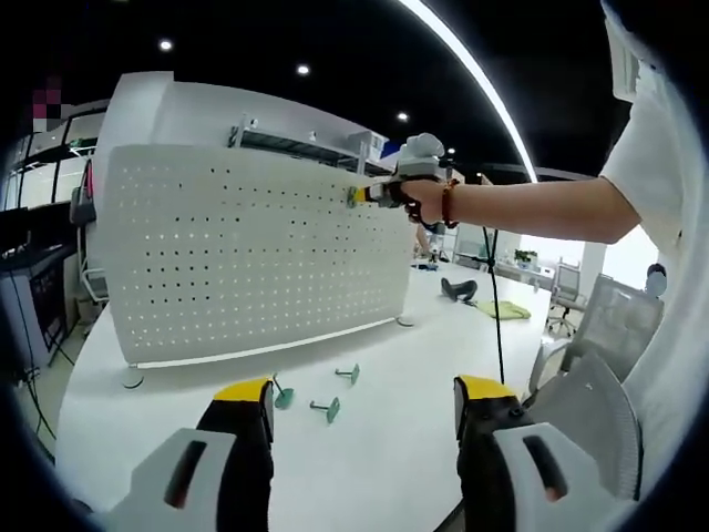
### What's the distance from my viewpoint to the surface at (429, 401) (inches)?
Around 13.5 in

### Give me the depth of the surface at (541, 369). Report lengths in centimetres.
Around 66.3 cm

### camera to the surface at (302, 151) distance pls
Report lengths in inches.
Around 100.7 in

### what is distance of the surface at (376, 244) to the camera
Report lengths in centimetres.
Around 55.5 cm

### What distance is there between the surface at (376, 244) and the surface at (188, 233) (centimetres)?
Around 40.3 cm

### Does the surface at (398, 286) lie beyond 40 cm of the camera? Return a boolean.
True

